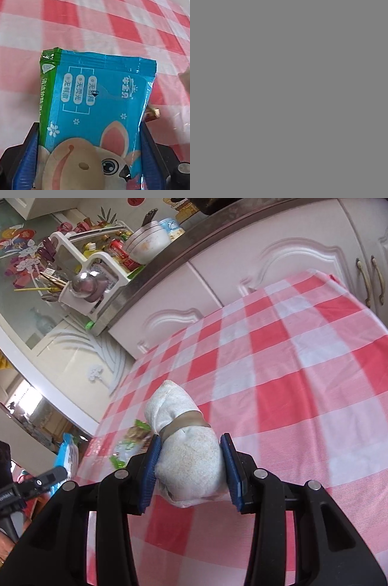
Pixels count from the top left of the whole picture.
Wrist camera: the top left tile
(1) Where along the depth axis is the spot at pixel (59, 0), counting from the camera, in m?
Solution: About 0.30 m.
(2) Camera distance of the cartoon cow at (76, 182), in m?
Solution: About 0.10 m.
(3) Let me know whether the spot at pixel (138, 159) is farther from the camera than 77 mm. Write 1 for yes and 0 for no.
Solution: 1
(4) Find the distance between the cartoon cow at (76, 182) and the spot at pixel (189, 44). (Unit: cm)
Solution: About 42 cm.
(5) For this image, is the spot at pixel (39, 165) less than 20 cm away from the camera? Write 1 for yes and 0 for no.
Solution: 1
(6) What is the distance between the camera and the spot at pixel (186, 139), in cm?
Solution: About 27 cm.
